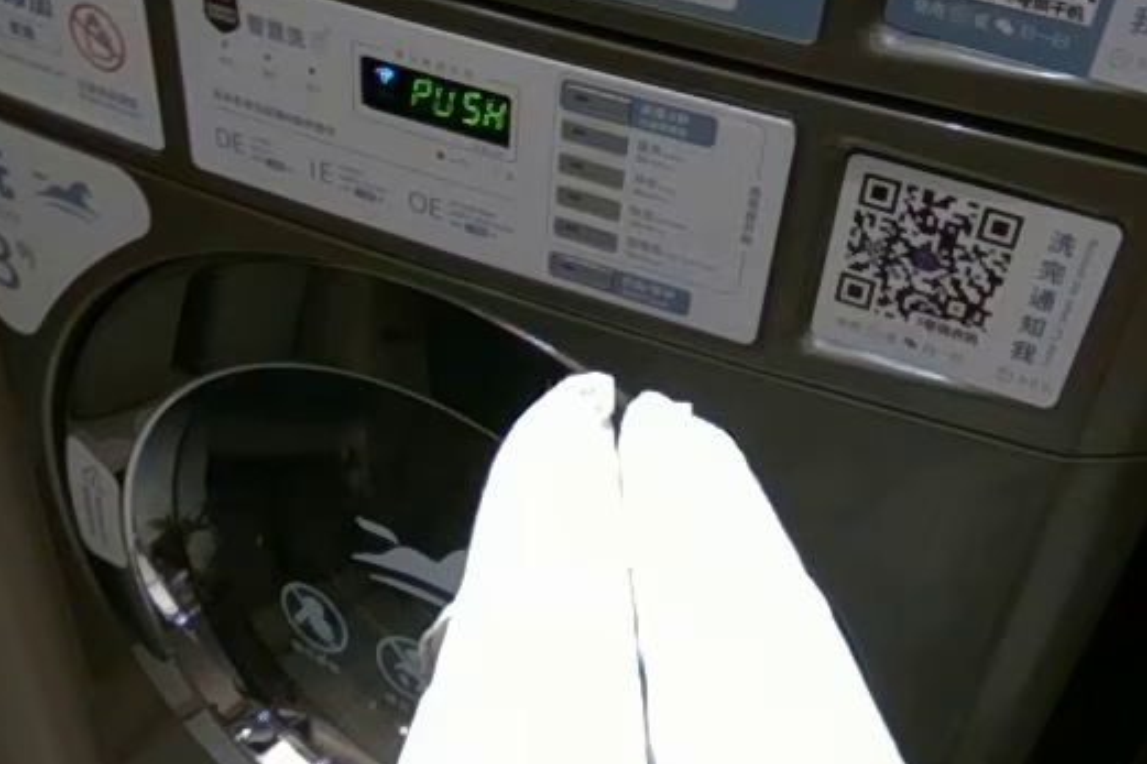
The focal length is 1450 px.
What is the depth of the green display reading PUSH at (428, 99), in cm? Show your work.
Real span ~ 6.9 cm
Edge pixels: (358, 79), (509, 123)
Apparent span = sqrt((509 - 358)**2 + (123 - 79)**2) = 157 px
Distance from the camera = focal length * real span / apparent span = 1450 * 6.9 / 157 = 63.7 cm
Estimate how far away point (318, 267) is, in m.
0.710
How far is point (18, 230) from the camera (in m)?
0.817
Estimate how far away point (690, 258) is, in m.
0.594
